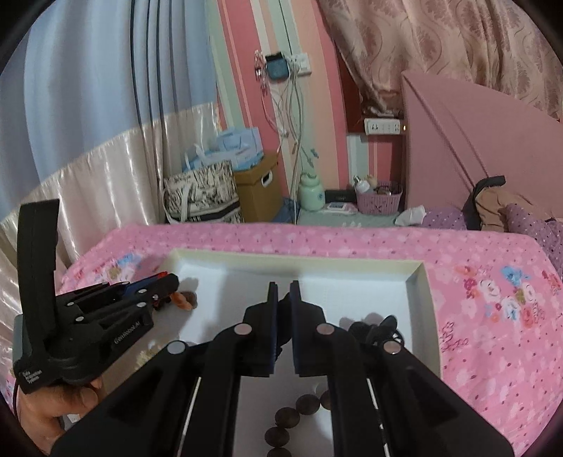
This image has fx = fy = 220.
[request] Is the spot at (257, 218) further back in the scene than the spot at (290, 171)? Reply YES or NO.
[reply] NO
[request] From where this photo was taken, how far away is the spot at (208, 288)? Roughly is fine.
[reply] approximately 10 inches
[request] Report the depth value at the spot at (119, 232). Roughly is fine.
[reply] approximately 18 inches
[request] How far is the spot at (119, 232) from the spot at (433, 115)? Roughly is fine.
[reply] approximately 41 inches
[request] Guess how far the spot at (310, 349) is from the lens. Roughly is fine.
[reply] approximately 3 inches
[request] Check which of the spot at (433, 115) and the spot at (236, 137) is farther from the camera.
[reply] the spot at (236, 137)
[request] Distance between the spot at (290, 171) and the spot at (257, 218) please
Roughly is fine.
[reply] approximately 12 inches
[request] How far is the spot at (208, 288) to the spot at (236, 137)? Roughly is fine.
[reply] approximately 30 inches
